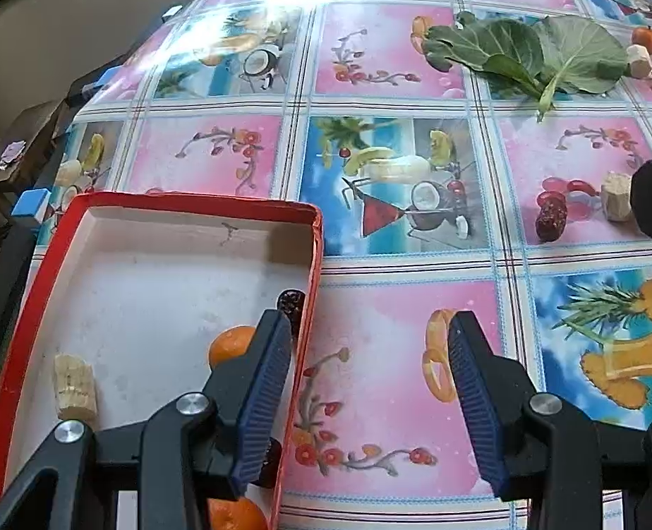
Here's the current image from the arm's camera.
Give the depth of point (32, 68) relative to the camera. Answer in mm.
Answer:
Depth: 1255 mm.
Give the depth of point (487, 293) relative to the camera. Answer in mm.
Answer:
Depth: 232 mm.
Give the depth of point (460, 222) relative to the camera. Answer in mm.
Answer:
Depth: 260 mm.
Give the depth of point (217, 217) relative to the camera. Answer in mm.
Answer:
Depth: 281 mm.
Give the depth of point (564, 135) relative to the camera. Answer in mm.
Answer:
Depth: 278 mm.
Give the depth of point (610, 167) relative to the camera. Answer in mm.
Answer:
Depth: 255 mm.
